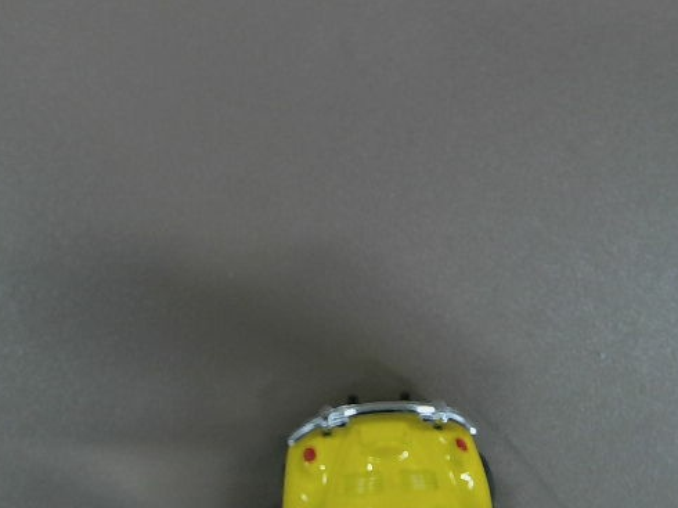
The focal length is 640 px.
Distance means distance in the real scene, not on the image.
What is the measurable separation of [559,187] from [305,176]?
5.9 cm

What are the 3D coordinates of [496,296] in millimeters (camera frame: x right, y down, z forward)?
(38, 10, 153)

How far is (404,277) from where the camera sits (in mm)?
151

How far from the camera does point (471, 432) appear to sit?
0.463 ft

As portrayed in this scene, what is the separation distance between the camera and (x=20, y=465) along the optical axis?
0.510 ft

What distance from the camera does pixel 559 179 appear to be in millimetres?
148

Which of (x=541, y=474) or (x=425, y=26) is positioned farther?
(x=541, y=474)

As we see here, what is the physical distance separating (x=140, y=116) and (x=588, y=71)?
100 mm

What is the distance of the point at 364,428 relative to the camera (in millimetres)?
136

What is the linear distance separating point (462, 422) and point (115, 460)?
85 mm

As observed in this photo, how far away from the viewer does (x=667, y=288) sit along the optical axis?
6.10 inches

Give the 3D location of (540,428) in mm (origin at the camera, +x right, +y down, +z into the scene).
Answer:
(51, 44, 160)

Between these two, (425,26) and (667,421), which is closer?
(425,26)

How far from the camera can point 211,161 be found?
14.3cm

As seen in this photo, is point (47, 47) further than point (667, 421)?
No

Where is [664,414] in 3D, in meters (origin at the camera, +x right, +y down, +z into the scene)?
(0.083, 0.041, 0.161)

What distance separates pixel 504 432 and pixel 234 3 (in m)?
0.12

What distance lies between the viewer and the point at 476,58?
14.2cm

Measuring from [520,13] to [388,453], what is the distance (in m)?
0.10

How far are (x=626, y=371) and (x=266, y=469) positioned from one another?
9.3 cm

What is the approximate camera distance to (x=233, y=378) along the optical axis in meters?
0.15
